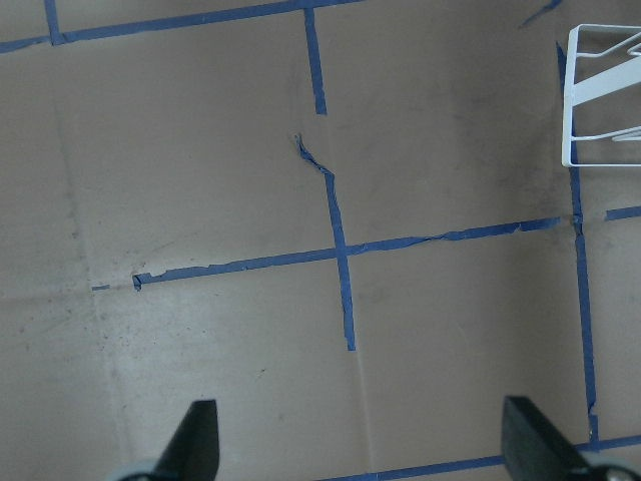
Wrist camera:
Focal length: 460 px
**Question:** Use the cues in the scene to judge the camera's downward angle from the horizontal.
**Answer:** 85 deg

